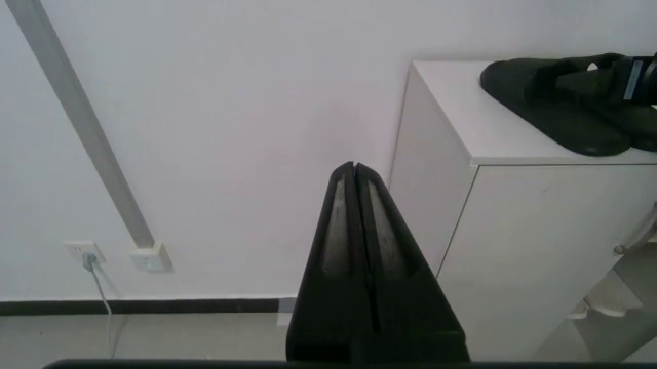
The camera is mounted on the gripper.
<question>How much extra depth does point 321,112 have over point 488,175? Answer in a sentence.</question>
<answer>From the viewpoint, point 321,112 is farther than point 488,175 by approximately 29.2 centimetres.</answer>
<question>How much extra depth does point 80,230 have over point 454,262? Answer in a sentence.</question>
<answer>From the viewpoint, point 80,230 is farther than point 454,262 by approximately 37.9 centimetres.</answer>
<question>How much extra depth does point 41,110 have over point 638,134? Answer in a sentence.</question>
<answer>From the viewpoint, point 41,110 is farther than point 638,134 by approximately 26.3 centimetres.</answer>
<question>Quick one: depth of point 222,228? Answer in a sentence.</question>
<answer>In camera coordinates, point 222,228 has a depth of 87.5 centimetres.</answer>
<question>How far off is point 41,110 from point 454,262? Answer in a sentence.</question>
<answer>Between point 454,262 and point 41,110, the distance is 80.2 centimetres.</answer>
